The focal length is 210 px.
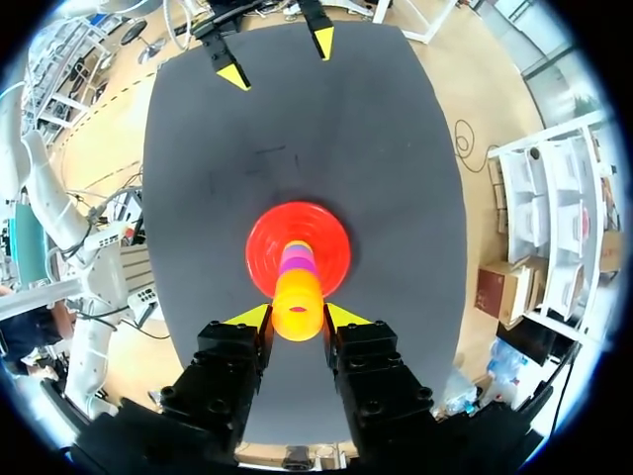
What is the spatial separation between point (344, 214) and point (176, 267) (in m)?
0.343

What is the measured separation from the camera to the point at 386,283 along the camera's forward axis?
34.9 centimetres

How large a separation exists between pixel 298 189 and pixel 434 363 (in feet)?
1.658

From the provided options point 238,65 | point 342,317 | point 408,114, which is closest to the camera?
point 342,317

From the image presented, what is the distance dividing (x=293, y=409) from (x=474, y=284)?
1.372 m

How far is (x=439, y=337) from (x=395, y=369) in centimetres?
43.5

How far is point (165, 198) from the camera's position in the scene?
35.6 cm

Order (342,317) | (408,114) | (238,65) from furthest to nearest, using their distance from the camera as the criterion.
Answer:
(408,114) > (238,65) > (342,317)

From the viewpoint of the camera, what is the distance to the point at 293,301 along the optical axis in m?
0.107

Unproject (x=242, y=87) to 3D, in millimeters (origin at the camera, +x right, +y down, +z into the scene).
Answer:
(-65, -150, 174)

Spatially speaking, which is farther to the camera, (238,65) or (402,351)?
(402,351)

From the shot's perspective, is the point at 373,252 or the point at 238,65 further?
the point at 373,252

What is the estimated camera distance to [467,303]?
1.064 m

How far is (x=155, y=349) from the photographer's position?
1200 millimetres

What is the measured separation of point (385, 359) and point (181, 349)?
0.512m

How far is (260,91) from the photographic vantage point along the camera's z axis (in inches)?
13.13

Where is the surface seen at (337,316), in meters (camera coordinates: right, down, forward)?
(0.017, 0.043, 0.100)

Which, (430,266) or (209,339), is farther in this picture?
(430,266)

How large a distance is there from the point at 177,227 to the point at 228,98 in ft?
0.906

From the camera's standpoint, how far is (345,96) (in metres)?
0.328

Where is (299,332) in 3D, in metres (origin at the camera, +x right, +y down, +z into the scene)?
(-0.003, 0.055, 0.104)

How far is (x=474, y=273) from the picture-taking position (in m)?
1.047

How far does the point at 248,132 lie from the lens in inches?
13.41
